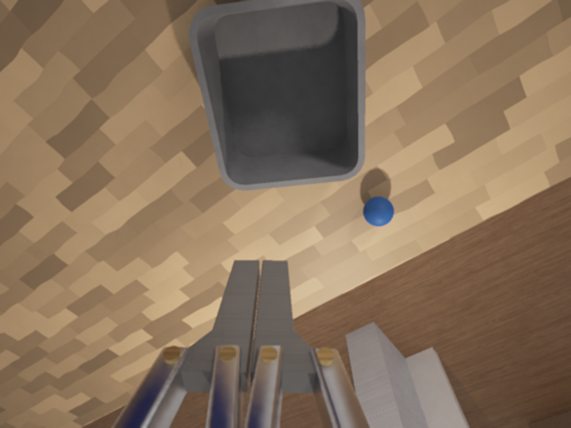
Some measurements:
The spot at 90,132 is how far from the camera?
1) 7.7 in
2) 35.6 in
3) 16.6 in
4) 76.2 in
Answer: 3
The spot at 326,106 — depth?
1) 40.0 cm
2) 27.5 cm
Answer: 1
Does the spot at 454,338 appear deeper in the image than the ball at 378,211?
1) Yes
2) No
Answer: 1
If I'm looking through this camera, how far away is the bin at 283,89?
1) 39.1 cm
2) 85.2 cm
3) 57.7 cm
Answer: 1
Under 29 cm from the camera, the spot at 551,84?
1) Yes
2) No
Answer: 2
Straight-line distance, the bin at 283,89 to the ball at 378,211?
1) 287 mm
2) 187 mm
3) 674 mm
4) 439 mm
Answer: 2
